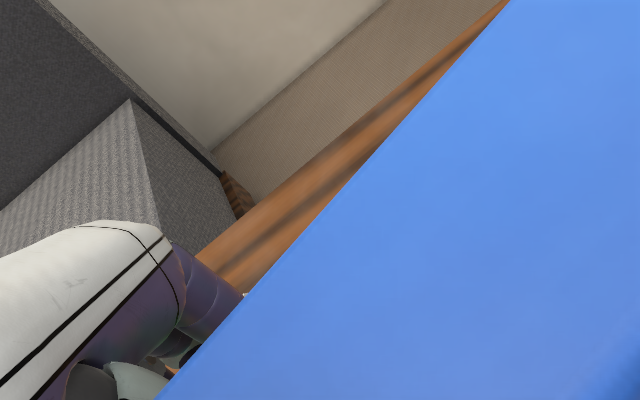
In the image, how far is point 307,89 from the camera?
2.14m

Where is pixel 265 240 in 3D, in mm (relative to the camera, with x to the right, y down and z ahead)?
(-52, 39, 527)

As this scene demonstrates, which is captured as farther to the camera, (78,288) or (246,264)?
(246,264)

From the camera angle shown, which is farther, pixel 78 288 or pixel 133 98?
pixel 133 98

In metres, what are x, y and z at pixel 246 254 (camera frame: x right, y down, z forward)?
(-0.071, 0.053, 0.530)

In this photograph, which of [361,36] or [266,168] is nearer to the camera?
[266,168]

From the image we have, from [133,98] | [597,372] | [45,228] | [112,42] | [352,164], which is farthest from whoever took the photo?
[112,42]

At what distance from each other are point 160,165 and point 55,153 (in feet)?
1.40

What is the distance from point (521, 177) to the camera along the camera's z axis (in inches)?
1.29

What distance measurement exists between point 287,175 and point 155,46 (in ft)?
2.21

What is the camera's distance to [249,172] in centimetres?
202.4

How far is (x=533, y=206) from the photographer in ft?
0.10

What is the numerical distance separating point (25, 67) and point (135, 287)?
1.55 m

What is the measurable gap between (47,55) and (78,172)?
310mm

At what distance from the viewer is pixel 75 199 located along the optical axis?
1.36m

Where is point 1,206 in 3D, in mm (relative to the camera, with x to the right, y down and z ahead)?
(-923, 19, 1593)

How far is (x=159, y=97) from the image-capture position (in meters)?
2.07

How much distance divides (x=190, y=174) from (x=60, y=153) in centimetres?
38.8

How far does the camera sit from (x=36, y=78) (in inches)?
56.78

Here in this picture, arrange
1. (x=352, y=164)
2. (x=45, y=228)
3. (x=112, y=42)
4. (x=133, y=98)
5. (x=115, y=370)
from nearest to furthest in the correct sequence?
(x=115, y=370) < (x=352, y=164) < (x=45, y=228) < (x=133, y=98) < (x=112, y=42)

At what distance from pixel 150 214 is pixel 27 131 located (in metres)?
0.64

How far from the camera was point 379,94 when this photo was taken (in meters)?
1.87

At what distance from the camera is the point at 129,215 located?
1.16 meters
